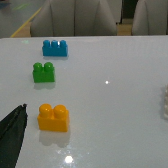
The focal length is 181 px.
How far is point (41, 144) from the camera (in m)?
0.37
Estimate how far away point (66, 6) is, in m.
1.01
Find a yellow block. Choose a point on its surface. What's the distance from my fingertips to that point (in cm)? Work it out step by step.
Where the fingertips would meet: pixel (94, 102), depth ~ 10.2 cm
Yellow block: pixel (53, 118), depth ~ 37.7 cm
Forward = object depth - fingertip depth = 37.7 - 10.2 = 27.5 cm
Right of the fingertips ~ -6.1 cm
Down from the fingertips ~ 9.1 cm
Distance = sqrt(forward**2 + right**2 + down**2) = sqrt(27.5**2 + (-6.1)**2 + 9.1**2) = 29.6 cm
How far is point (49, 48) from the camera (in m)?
0.69
